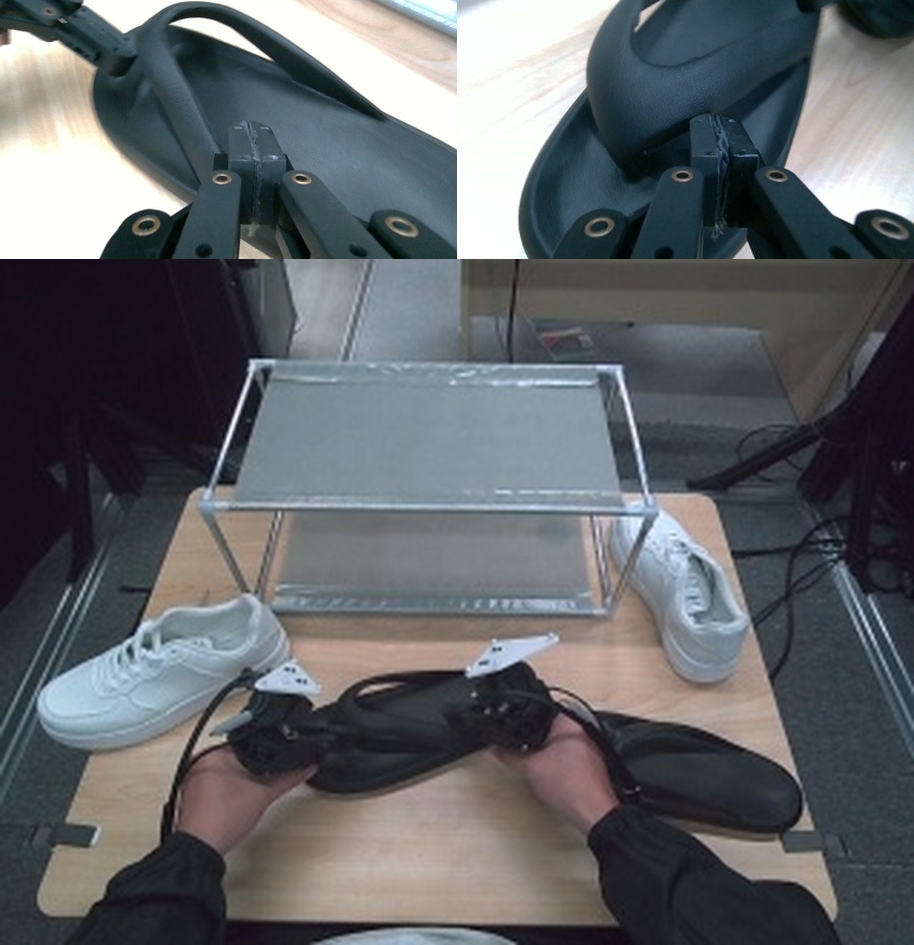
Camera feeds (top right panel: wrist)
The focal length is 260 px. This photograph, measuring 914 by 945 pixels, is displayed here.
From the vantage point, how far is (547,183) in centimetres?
10.8

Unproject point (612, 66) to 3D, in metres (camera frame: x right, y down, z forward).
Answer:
(-0.025, -0.022, 0.090)

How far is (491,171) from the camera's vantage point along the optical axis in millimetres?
125

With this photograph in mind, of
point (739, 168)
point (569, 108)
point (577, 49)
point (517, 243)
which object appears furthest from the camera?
point (577, 49)

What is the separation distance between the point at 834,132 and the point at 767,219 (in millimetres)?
148

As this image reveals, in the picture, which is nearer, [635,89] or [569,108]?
[635,89]

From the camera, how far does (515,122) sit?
0.443 ft

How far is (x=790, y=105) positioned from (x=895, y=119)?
0.103m

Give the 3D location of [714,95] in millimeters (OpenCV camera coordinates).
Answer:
(11, -13, 100)

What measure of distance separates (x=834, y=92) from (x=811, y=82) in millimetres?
21

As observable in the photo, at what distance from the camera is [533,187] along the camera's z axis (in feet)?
0.343

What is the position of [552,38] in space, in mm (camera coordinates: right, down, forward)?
(-81, -55, 157)

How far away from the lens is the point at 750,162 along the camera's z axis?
0.251ft

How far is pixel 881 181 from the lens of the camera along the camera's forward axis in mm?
176

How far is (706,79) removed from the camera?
0.099 meters

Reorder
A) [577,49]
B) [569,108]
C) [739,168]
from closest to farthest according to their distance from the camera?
[739,168]
[569,108]
[577,49]

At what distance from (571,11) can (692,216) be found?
164 millimetres

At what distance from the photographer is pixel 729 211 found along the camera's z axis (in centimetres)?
8.2

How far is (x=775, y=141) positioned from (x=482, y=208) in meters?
0.158

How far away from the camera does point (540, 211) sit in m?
0.103

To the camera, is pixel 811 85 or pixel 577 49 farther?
pixel 811 85

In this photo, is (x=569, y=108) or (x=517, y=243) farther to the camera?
(x=569, y=108)
